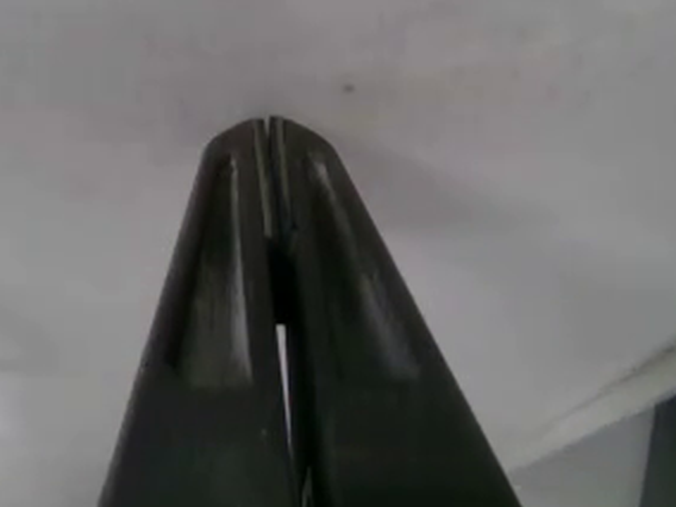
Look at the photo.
depth to the spot at (15,474) - 30.3 in.
the spot at (665,462) camera range - 31.0 in.
the spot at (74,484) depth estimate - 29.5 in.
depth at the spot at (53,482) - 29.8 in.
the spot at (591,453) depth estimate - 31.9 in.
